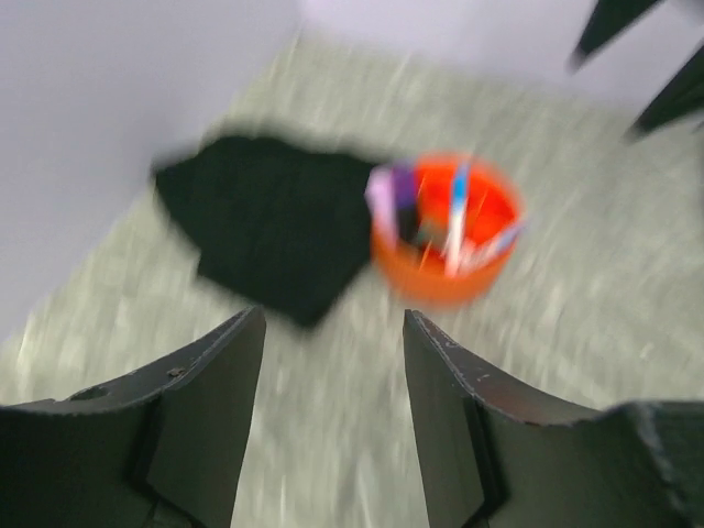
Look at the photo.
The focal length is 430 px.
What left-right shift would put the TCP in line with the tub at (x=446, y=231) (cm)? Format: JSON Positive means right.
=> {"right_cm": 9.3}
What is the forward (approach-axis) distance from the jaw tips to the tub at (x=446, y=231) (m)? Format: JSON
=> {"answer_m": 0.202}
